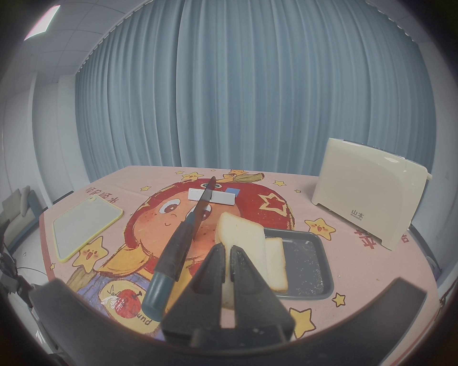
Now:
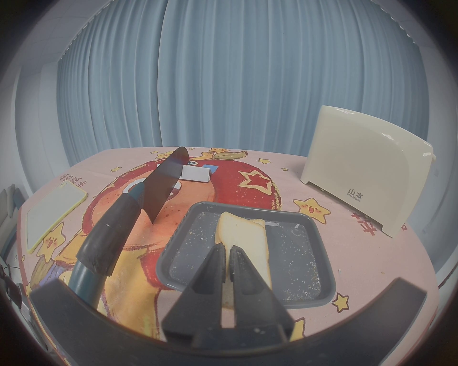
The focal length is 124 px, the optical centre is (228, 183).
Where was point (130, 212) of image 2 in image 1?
[190, 235]
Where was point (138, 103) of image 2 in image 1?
[158, 121]
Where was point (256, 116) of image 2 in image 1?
[269, 135]
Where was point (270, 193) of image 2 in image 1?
[285, 215]
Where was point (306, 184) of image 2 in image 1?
[316, 205]
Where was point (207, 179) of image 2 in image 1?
[233, 203]
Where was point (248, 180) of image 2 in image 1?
[267, 203]
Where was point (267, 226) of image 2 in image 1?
[283, 243]
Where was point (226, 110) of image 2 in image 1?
[241, 130]
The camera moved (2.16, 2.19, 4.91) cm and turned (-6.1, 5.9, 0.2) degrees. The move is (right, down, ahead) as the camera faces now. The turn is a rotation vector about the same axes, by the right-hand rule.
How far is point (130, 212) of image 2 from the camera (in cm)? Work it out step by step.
Same point in image 1: (190, 235)
Lens distortion: too large to triangulate
Estimated depth ≈ 8.1 cm
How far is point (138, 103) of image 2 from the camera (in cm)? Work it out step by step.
Same point in image 1: (158, 121)
Lens distortion: too large to triangulate
Estimated depth ≈ 80.6 cm
